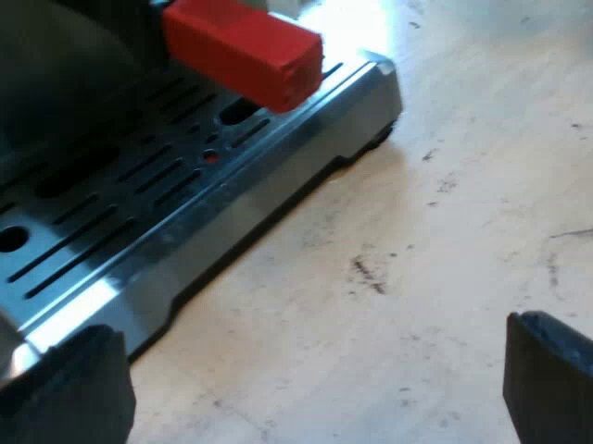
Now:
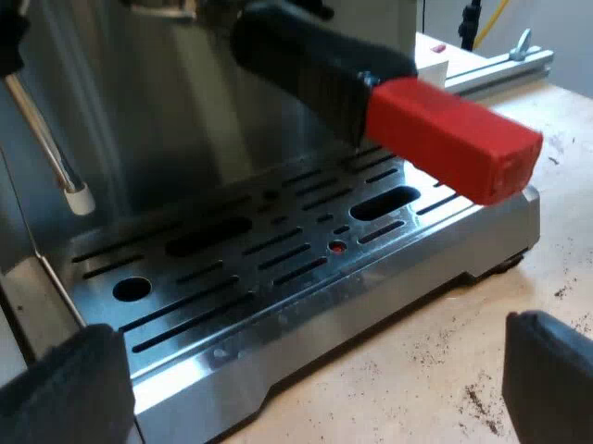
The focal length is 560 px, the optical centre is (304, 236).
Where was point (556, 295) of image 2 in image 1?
[424, 159]
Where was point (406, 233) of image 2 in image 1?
[273, 130]
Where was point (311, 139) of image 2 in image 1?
hidden
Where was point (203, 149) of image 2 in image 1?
[51, 81]
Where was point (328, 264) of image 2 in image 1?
[203, 175]
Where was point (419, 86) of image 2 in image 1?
[209, 0]
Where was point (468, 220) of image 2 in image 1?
[333, 104]
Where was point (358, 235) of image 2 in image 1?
[228, 141]
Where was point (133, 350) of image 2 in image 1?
[26, 296]
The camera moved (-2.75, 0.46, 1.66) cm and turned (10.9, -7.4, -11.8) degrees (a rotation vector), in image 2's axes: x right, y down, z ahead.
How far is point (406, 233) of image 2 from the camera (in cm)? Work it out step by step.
In image 1: (273, 130)
Lens distortion: small
Without the rotation = (273, 130) rotated by (-10.9, 7.4, 11.8) degrees = (356, 240)
Disparity in x = 356 - 406 = -50 px
Pixels from centre = 356 - 304 = 52 px
Depth = (focal length * move right - pixels from centre * move ahead) / disparity = (560 * (-2.75) - 52 * 1.66) / (-50) = (-1540 - 86.32) / (-50) = -1626.32 / (-50) = 32.5 cm
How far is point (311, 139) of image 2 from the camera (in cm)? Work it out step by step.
In image 1: hidden, so can't triangulate
Depth by eye ~ 40.1 cm
